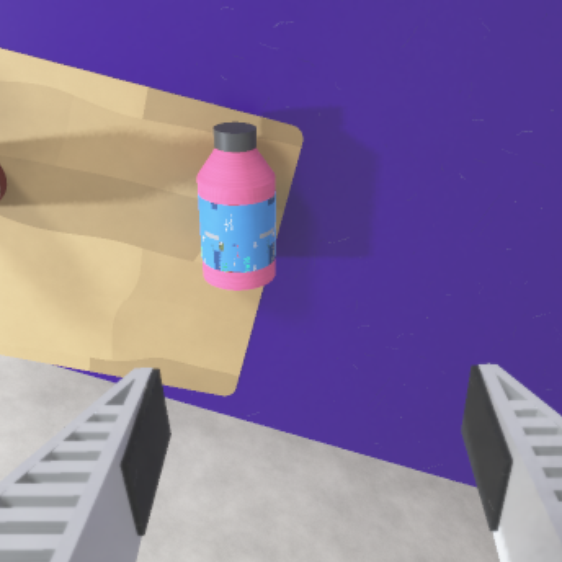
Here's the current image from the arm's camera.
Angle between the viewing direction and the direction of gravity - 29°
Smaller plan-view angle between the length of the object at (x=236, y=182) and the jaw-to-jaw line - 88°
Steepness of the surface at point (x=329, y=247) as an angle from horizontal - 0°
